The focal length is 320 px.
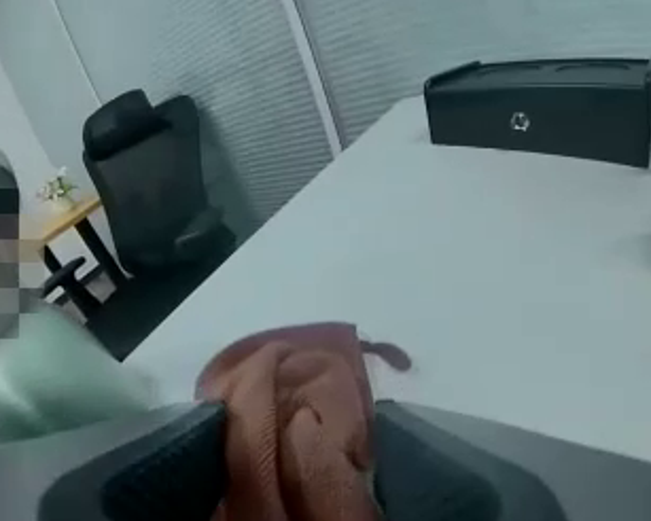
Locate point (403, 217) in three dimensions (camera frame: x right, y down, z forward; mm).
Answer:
(67, -36, 269)

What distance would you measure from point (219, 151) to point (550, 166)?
1089 millimetres

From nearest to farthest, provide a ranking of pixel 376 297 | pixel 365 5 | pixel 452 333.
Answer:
pixel 452 333 < pixel 376 297 < pixel 365 5

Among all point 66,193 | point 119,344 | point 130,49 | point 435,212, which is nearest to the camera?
point 435,212

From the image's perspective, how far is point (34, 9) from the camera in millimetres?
963

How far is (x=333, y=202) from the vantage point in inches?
13.19

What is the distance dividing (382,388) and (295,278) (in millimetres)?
117

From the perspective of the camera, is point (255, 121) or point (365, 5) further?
point (255, 121)

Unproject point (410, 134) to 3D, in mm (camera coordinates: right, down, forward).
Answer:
(130, -189, 462)

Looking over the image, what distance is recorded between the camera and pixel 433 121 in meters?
0.374

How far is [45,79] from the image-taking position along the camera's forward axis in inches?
49.44

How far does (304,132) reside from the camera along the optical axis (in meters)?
0.932

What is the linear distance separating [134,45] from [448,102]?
121.1 centimetres

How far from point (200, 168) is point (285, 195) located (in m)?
0.317

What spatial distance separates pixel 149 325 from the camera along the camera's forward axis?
0.799 m

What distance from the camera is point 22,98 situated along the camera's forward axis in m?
1.472

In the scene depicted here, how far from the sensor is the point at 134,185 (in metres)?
0.996

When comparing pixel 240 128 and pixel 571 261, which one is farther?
pixel 240 128

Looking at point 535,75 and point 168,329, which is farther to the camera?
point 535,75

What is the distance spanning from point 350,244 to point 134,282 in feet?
3.466

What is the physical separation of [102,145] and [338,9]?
0.902 m

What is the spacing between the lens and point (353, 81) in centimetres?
77.7

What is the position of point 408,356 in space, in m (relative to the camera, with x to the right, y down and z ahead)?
(0.042, 0.049, 0.159)
